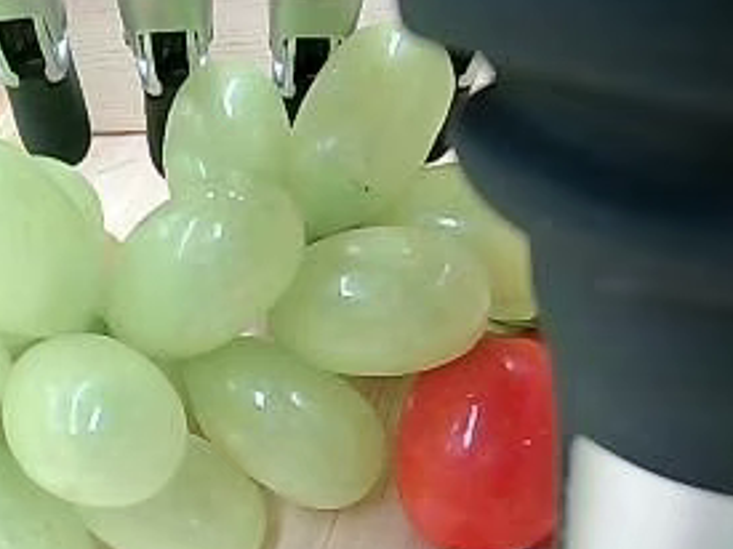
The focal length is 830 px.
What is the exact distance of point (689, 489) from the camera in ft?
0.195

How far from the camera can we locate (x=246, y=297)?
0.390 feet

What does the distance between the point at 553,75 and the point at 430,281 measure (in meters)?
0.071

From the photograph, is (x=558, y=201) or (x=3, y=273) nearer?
(x=558, y=201)

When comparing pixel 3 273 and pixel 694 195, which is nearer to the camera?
pixel 694 195

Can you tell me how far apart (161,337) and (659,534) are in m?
0.078

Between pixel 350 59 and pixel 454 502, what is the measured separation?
76mm

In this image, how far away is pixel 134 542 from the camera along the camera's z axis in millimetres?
123

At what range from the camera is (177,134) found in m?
0.151

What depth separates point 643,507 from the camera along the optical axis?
0.062 m

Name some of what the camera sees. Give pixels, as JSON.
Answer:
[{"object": "small red fruit", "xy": [481, 449]}]

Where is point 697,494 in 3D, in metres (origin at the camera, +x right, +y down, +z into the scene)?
(0.023, 0.015, 0.059)

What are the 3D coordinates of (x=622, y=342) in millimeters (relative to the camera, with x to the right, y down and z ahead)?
(17, 5, 58)

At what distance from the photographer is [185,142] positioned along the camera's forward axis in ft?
0.486

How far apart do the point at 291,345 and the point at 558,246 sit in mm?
77

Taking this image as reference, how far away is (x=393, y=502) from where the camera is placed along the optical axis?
5.44 inches

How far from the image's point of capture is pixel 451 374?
0.426ft
